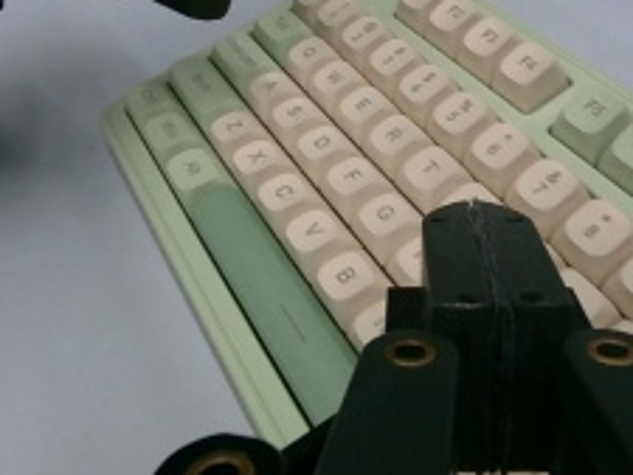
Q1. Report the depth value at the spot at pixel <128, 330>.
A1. ~21.0 centimeters

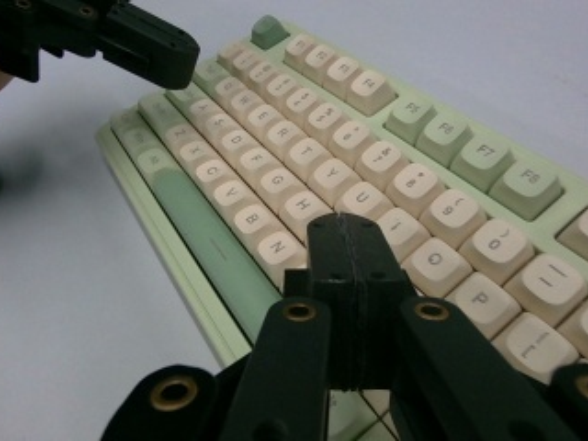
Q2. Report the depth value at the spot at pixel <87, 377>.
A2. ~16.7 centimeters

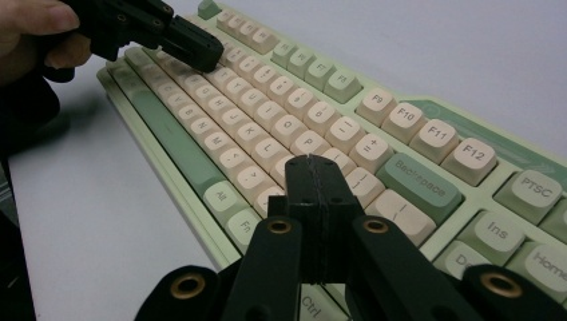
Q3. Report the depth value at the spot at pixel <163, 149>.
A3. ~19.2 centimeters

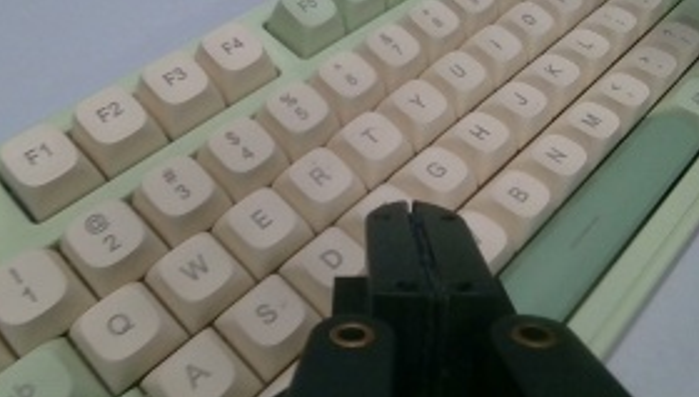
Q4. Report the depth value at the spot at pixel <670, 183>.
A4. ~14.8 centimeters

